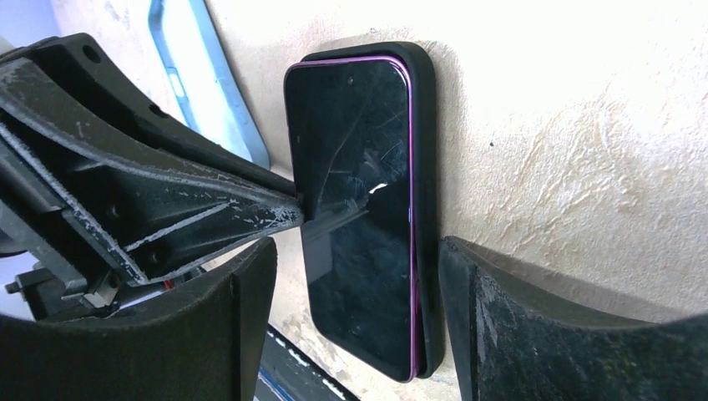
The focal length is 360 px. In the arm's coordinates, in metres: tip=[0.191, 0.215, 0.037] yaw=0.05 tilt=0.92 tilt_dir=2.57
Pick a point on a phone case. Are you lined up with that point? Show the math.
Phone case: pixel (404, 50)
Going straight down, the gripper lands at: (370, 236)
Gap right in the image ≈ 0.011 m
Gap up in the image ≈ 0.074 m
Image right, in the arm's axes = (cos(yaw), sin(yaw)) = (cos(0.05), sin(0.05)) = (0.999, 0.050)
Image up, in the arm's axes = (-sin(yaw), cos(yaw)) = (-0.050, 0.999)
Move = gap right × image right + gap up × image up = 0.011 × (0.999, 0.050) + 0.074 × (-0.050, 0.999) = (0.007, 0.074) m
New position = tip + move = (0.191, 0.215) + (0.007, 0.074) = (0.198, 0.289) m
Length of the move = √(0.007² + 0.074²) = 0.074 m
Lined up (within 0.02 m)? 0.074 ≥ 0.02, so no
